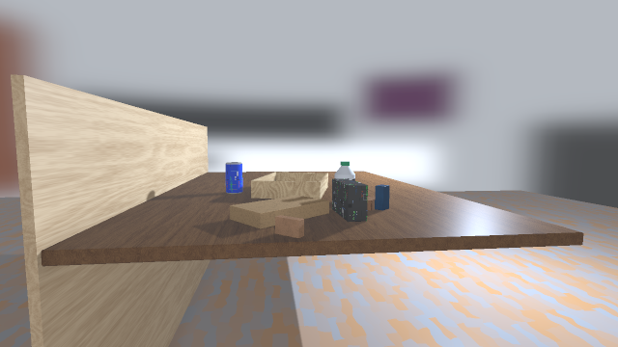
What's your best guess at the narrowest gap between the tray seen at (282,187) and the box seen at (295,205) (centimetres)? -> 13
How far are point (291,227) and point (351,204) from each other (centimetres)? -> 20
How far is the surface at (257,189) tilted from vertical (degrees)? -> 0
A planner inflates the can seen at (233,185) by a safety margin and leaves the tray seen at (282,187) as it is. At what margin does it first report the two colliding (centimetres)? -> 7
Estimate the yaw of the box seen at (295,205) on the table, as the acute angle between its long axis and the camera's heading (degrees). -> 45
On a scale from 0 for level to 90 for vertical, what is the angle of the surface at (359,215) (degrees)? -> 90
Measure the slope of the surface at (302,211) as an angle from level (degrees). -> 89
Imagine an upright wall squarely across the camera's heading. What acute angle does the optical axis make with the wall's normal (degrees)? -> 5
